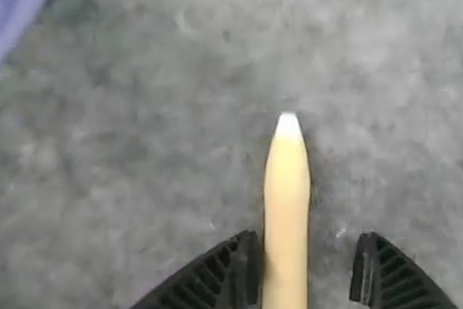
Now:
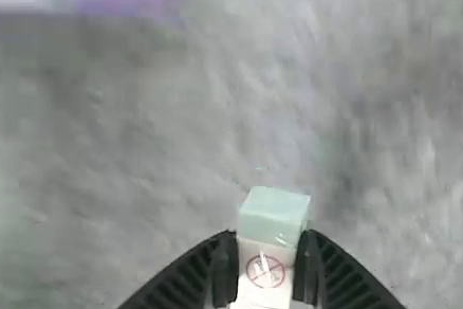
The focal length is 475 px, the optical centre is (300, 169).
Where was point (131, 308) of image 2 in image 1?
on the gripper
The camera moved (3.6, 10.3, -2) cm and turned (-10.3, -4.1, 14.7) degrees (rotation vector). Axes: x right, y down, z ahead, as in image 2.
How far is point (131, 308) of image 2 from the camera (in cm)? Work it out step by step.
Same point in image 1: it moves with the camera, so can't triangulate
Estimated depth ≈ 9.4 cm
